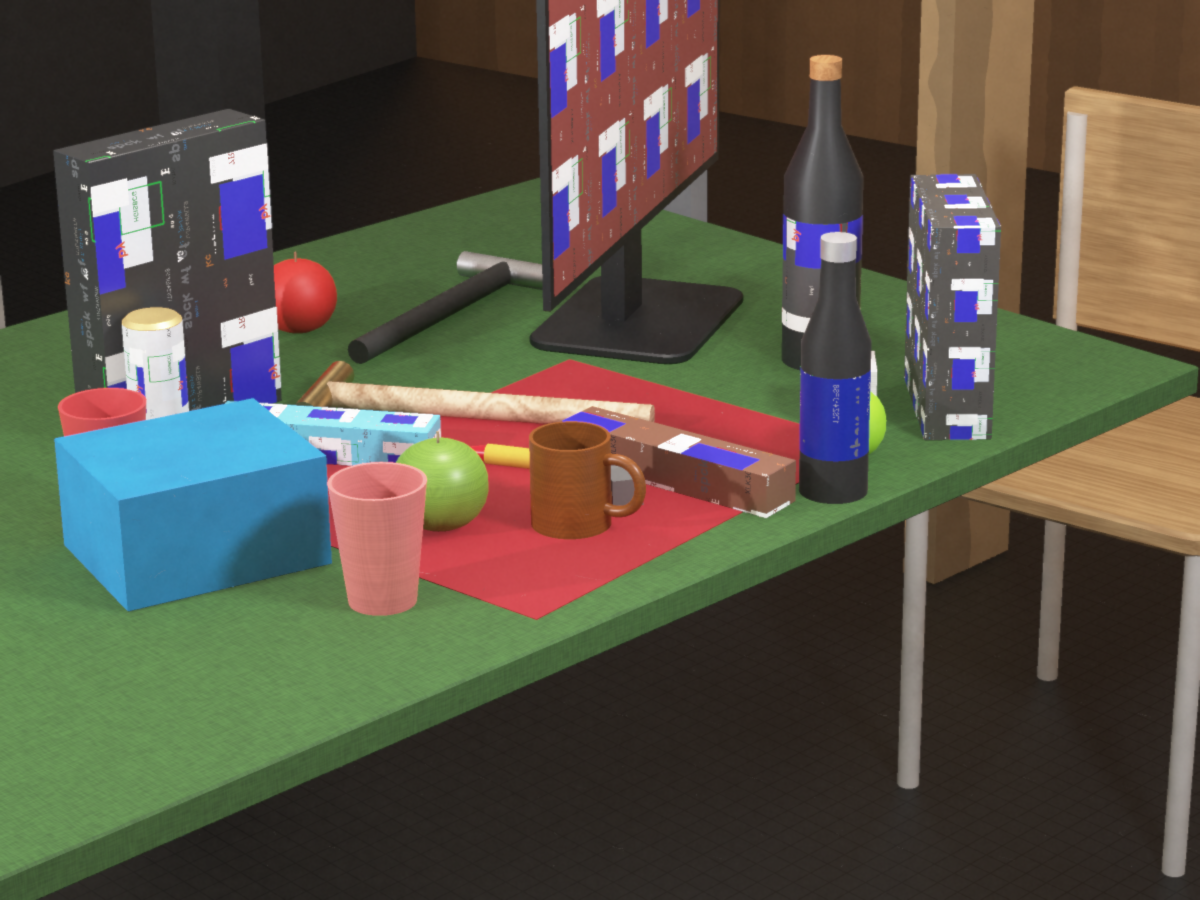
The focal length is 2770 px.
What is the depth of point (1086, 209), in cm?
363.7
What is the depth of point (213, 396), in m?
2.57
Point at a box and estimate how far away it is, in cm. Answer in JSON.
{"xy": [951, 306], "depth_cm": 246.7}
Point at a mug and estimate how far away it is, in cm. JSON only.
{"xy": [576, 480], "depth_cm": 229.9}
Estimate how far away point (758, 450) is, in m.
2.39
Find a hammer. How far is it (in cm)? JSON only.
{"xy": [449, 301], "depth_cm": 282.6}
